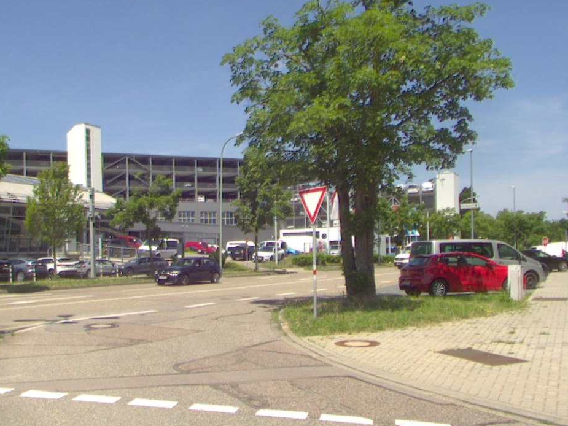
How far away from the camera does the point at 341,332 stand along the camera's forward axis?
12.1m

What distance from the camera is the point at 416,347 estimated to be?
33.9 ft

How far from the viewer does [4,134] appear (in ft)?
79.0

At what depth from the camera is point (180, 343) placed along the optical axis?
1075 cm

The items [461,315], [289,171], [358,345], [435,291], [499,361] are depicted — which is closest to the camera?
[499,361]

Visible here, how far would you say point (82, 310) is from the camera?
1681 cm

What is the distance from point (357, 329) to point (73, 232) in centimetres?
2623

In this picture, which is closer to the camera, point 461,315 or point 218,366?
point 218,366

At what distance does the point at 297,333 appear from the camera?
12105mm

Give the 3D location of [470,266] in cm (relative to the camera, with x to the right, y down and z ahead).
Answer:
(592, 171, 2059)

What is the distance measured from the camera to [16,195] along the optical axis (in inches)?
2077

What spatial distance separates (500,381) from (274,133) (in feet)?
29.1

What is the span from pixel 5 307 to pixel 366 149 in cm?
1207

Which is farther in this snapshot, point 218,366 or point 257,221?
point 257,221

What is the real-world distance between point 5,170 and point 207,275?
37.5 feet

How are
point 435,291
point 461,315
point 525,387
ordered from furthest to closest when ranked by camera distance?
point 435,291
point 461,315
point 525,387

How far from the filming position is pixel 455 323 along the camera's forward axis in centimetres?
1325

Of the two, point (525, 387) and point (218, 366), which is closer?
point (525, 387)

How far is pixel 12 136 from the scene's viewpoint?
24207mm

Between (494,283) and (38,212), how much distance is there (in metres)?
24.6

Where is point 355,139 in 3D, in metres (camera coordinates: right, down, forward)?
(1.55, -1.59, 14.28)

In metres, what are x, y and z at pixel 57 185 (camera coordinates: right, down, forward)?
(-12.87, -1.60, 33.04)

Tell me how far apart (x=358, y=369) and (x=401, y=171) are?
24.8 feet
